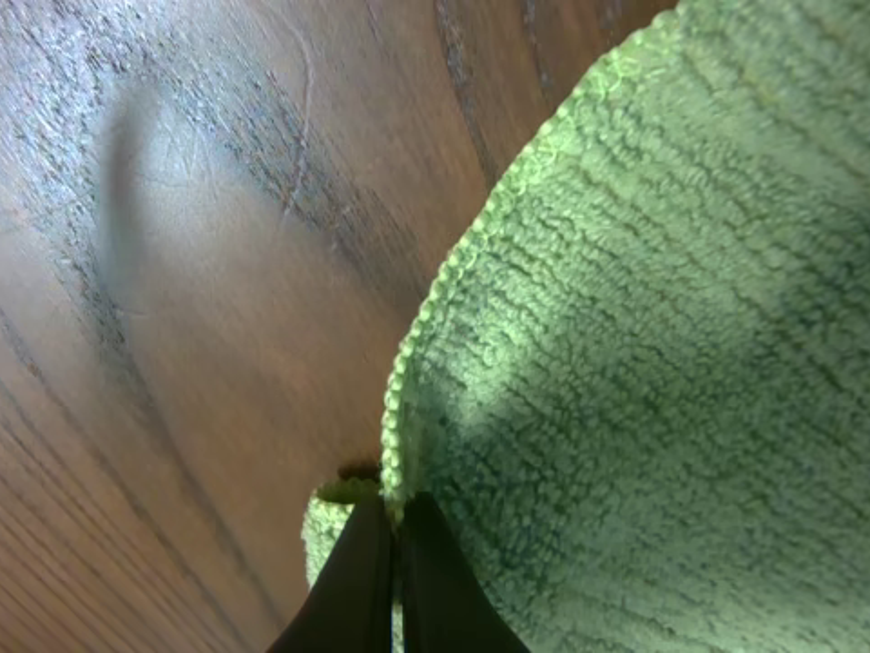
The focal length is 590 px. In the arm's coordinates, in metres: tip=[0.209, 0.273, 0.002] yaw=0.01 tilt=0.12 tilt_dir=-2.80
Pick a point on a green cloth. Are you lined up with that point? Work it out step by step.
Green cloth: pixel (676, 419)
Going straight down, the gripper lands at: (393, 477)
Offset right in the picture ≈ 0.044 m
Offset up in the picture ≈ 0.021 m
Picture right, in the arm's axes = (cos(yaw), sin(yaw)) = (cos(0.01), sin(0.01)) = (1.000, 0.010)
Picture up, in the arm's axes = (-sin(yaw), cos(yaw)) = (-0.010, 1.000)
Move = offset right × picture right + offset up × picture up = 0.044 × (1.000, 0.010) + 0.021 × (-0.010, 1.000) = (0.044, 0.021) m
Target = tip + move = (0.209, 0.273) + (0.044, 0.021) = (0.253, 0.294) m
Distance to move = √(0.044² + 0.021²) = 0.049 m
Lined up (within 0.02 m)? 0.049 ≥ 0.02, so no
